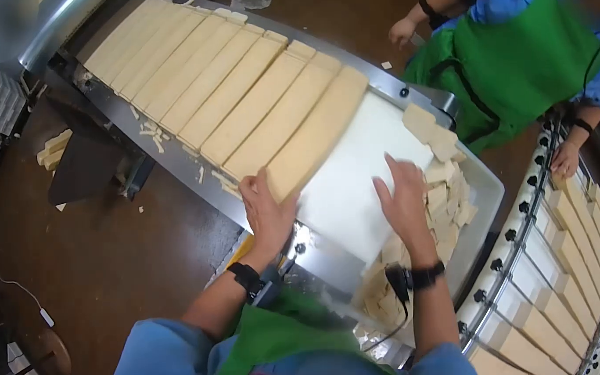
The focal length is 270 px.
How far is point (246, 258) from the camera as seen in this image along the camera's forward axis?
46.4 centimetres

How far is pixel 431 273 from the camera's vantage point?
0.379m

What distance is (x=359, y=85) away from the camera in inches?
24.74

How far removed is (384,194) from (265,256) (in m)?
0.234

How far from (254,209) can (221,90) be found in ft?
1.090

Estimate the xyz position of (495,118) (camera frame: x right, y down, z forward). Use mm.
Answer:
(549, -212, 609)

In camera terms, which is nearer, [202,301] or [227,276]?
[202,301]

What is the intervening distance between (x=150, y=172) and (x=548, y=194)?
2.076m

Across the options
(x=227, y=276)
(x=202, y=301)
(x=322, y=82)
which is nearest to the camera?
(x=202, y=301)

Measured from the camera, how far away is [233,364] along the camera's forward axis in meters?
0.231

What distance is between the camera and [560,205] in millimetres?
572

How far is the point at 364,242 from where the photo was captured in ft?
1.892

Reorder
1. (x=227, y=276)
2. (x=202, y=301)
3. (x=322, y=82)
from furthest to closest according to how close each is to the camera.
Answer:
(x=322, y=82), (x=227, y=276), (x=202, y=301)

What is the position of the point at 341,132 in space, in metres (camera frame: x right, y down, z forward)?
(0.093, -0.128, 0.613)

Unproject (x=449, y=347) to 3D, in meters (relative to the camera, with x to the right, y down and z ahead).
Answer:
(0.234, 0.258, 0.329)

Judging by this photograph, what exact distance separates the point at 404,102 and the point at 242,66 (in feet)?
1.424

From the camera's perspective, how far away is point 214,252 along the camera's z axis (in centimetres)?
153.5

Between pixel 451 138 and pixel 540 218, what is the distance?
400mm

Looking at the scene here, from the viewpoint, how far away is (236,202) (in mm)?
603

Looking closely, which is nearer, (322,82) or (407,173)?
(407,173)

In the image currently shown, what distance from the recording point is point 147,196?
157.0 cm

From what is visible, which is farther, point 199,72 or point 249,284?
point 199,72

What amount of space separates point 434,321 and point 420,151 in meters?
0.416
